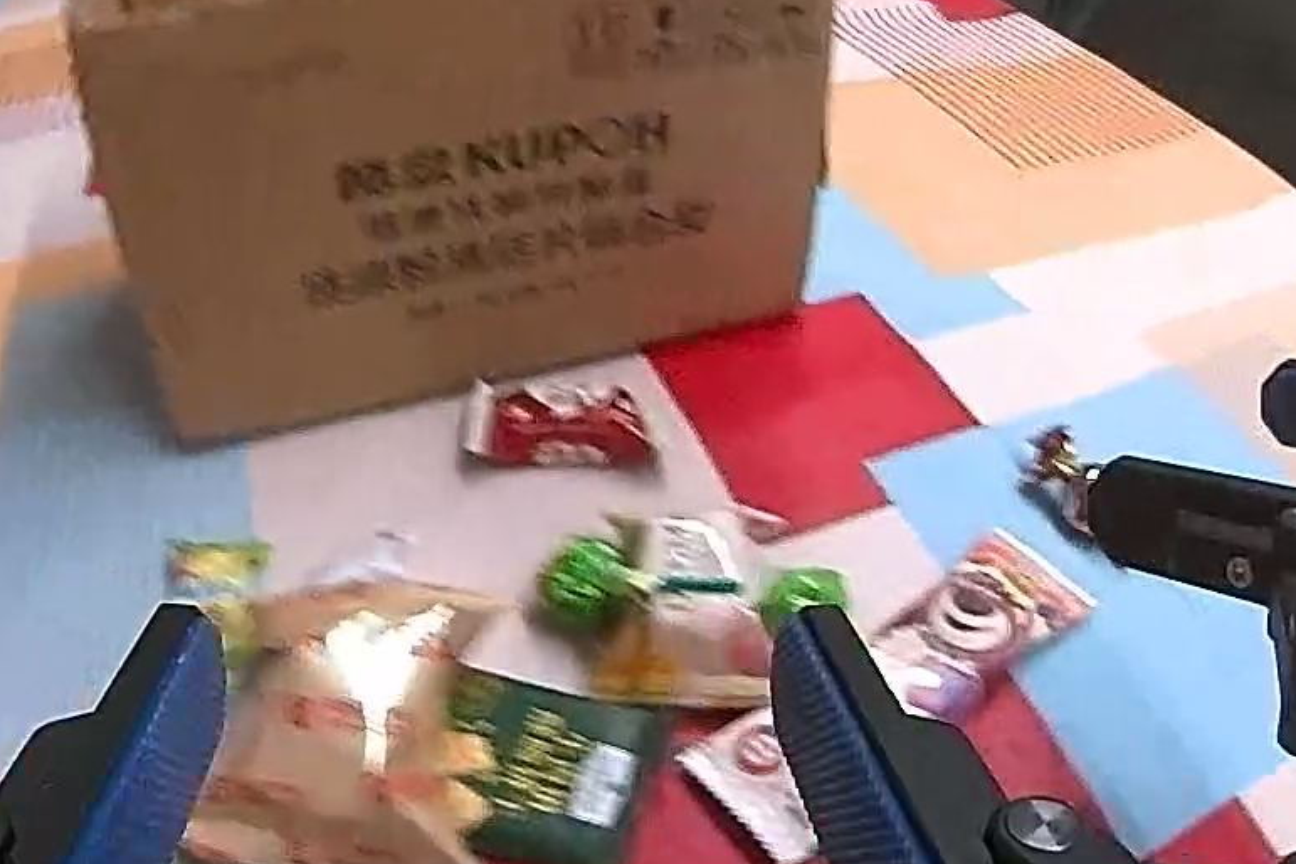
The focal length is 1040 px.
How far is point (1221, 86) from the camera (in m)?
0.567
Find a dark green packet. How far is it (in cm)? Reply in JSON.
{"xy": [550, 752], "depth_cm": 23.0}
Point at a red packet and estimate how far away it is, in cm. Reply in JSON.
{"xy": [558, 429], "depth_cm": 31.1}
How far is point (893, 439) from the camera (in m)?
0.318
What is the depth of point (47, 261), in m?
0.439
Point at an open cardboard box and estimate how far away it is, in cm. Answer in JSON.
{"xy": [459, 157], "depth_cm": 29.2}
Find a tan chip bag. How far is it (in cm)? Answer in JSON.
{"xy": [342, 730], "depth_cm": 20.4}
